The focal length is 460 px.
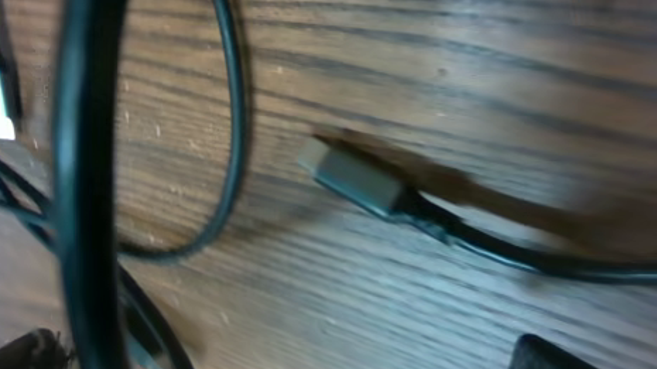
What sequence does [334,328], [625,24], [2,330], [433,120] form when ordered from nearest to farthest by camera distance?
[625,24] → [433,120] → [334,328] → [2,330]

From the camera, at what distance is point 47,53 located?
0.483ft

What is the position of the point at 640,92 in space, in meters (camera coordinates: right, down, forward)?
(0.059, -0.017, 0.091)

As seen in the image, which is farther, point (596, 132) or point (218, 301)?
point (218, 301)

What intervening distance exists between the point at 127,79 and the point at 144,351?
100 mm

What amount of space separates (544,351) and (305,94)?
3.03 inches

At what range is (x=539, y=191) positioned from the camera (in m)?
0.105

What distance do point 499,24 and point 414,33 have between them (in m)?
0.017

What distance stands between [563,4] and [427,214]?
5.2 centimetres

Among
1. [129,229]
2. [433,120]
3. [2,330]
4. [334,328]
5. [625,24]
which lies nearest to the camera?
[625,24]

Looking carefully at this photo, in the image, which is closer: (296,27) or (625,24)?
(625,24)

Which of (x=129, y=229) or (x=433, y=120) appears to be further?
(x=129, y=229)

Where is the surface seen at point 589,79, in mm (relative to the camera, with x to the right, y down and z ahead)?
(51, -20, 93)

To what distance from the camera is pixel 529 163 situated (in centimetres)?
10.3

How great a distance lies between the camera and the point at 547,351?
0.287ft

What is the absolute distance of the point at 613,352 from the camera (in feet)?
0.368

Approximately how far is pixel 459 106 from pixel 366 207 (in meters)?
0.031

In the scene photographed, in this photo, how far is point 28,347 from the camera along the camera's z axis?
77 mm

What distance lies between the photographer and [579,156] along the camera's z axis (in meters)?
0.099

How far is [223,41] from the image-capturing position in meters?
0.118

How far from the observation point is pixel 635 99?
0.092 m

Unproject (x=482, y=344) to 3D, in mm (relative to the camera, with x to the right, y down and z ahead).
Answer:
(41, 43, 125)

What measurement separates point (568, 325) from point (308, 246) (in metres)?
0.069
